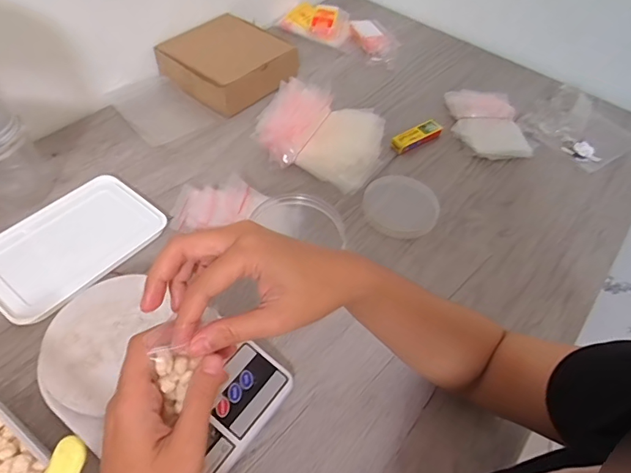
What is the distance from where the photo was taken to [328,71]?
0.81m

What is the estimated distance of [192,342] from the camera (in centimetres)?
25.5

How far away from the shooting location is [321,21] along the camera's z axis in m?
0.83

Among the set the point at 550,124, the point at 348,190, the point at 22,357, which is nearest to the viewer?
the point at 22,357

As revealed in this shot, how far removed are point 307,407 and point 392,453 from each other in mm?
88

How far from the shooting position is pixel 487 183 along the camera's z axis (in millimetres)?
651

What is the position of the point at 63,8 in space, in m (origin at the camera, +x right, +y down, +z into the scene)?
(-0.327, -0.296, 0.571)

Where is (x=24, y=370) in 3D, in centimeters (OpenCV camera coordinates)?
(-28.2, 13.0, 42.6)

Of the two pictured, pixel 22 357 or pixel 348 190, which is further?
pixel 348 190

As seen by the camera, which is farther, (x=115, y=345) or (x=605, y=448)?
(x=115, y=345)

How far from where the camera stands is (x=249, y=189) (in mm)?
557

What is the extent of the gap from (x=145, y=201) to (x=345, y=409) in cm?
34.8

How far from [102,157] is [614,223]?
719 millimetres

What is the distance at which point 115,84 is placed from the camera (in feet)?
2.20

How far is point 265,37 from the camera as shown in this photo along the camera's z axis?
728 millimetres

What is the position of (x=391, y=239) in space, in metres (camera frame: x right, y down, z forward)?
(0.097, 0.004, 0.562)

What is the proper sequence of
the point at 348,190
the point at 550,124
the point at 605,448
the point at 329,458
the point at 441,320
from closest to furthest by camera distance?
the point at 605,448
the point at 441,320
the point at 329,458
the point at 348,190
the point at 550,124

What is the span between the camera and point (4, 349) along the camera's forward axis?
0.44 m

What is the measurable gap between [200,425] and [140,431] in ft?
0.10

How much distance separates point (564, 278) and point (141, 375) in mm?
513

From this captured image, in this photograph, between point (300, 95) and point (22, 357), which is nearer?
point (22, 357)

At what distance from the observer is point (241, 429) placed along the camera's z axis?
1.279ft

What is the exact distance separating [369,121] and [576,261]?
331mm
